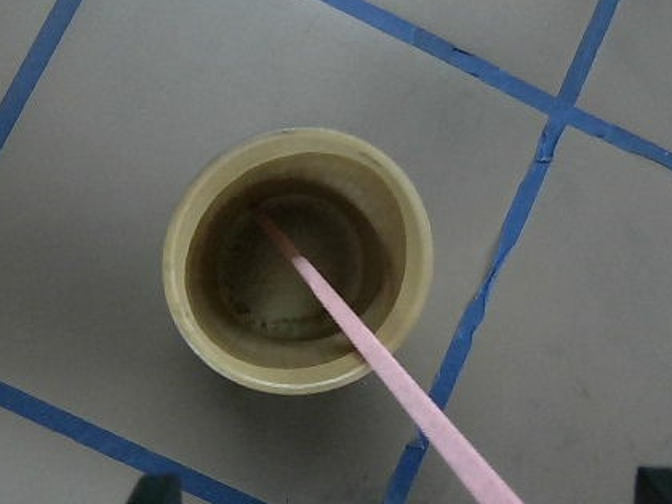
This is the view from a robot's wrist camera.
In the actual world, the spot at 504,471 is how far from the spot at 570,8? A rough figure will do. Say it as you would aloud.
Twenty-three centimetres.
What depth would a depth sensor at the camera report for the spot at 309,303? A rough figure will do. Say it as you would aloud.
Thirty-four centimetres.
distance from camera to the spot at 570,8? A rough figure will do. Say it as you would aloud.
Thirty-seven centimetres.
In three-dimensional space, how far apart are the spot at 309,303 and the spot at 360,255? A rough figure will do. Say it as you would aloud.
Three centimetres.
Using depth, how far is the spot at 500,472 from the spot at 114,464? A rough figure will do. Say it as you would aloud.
Eighteen centimetres.
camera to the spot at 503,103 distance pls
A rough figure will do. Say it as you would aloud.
Thirty-seven centimetres.
